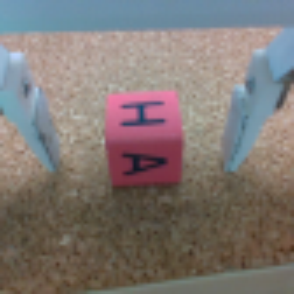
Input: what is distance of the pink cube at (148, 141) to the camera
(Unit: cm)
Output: ~16.5 cm.
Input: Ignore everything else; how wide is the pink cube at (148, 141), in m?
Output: ~0.033 m.
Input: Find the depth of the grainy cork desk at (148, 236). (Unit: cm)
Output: ~16.9 cm.
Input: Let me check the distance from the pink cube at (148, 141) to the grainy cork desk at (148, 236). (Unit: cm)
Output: ~4.4 cm.
